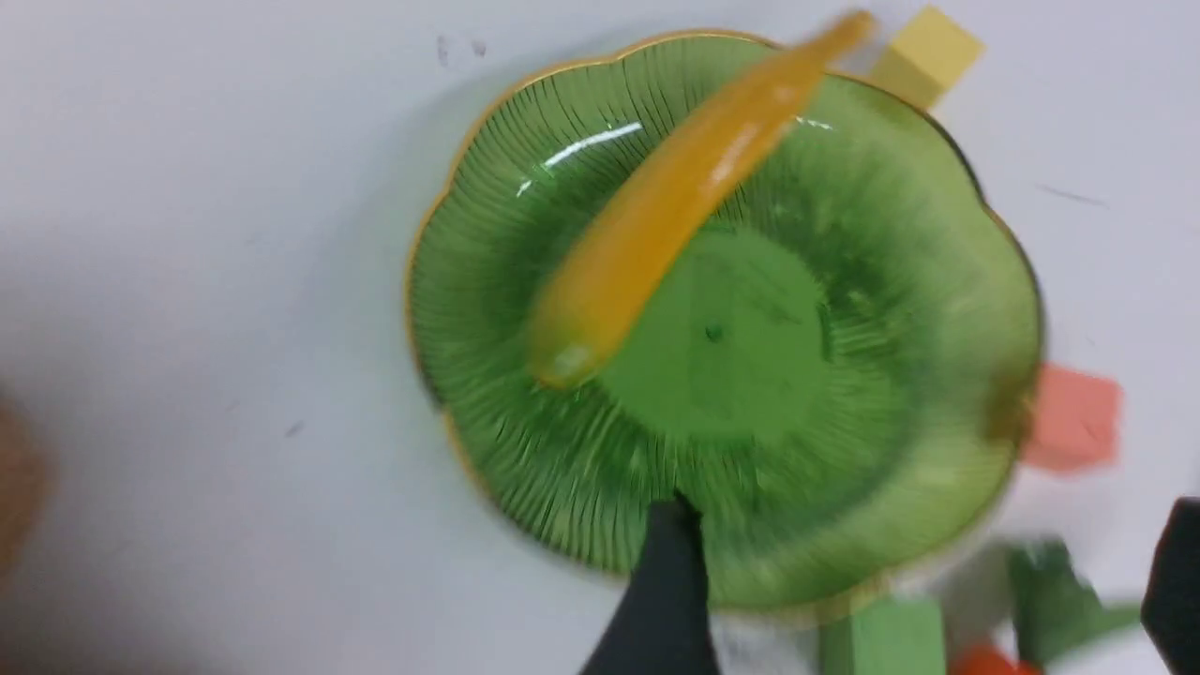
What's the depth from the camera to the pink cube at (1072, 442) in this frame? 328 mm
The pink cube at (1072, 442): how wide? 35 mm
